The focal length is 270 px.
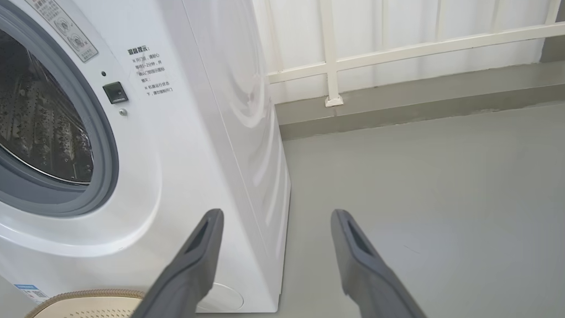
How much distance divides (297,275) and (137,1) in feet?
1.72

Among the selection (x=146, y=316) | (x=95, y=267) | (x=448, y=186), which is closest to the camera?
(x=146, y=316)

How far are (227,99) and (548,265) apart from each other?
0.61 meters

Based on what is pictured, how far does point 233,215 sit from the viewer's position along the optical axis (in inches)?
13.71

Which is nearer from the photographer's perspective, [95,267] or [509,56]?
[95,267]

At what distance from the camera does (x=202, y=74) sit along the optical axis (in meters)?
0.29

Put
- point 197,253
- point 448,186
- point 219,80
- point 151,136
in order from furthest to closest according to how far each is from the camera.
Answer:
point 448,186 > point 219,80 > point 151,136 > point 197,253

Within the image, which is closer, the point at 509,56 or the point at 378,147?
the point at 378,147

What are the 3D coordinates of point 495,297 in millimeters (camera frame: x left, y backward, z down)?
(-352, -440, 229)

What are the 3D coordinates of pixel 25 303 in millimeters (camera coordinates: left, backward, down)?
(633, -593, 355)

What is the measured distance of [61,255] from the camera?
0.43 metres

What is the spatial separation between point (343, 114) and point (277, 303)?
70.7 cm

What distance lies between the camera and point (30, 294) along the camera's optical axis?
20.84 inches

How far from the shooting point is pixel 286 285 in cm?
54.3

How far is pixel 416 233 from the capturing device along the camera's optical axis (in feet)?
1.91

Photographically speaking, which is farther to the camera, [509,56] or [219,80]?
[509,56]

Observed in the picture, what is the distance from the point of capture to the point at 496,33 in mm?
955

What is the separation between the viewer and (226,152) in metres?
0.33

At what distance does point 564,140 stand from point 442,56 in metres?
0.49

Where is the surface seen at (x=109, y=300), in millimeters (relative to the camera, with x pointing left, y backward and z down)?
(314, -457, 257)

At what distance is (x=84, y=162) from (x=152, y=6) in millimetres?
411

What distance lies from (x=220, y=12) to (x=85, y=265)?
1.529 ft

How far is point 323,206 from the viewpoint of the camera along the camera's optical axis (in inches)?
28.12
